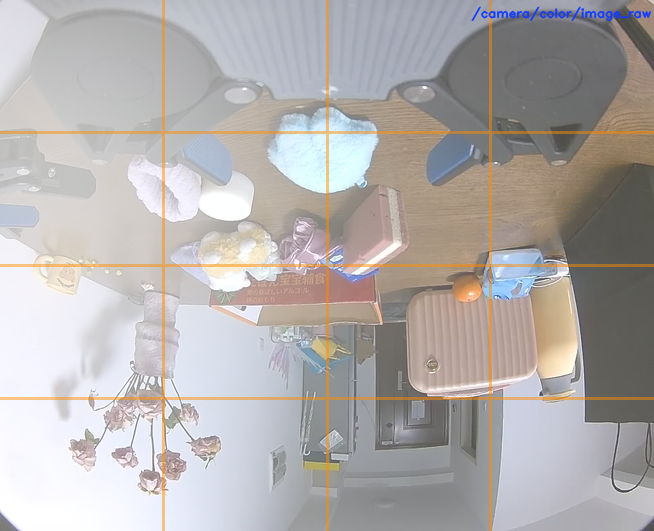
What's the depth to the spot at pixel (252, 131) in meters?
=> approx. 0.25 metres
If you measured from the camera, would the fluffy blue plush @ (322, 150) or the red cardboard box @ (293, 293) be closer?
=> the fluffy blue plush
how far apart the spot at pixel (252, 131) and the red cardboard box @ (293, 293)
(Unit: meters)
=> approx. 0.34 metres
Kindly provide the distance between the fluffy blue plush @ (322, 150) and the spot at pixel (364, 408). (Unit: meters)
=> approx. 4.96 metres
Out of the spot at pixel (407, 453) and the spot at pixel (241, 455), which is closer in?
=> the spot at pixel (241, 455)
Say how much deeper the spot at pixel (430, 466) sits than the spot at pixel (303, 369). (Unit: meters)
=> approx. 0.65 metres
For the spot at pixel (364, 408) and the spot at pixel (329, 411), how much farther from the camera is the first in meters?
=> approx. 1.52 metres
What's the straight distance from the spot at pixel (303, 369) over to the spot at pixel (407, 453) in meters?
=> approx. 2.56 metres
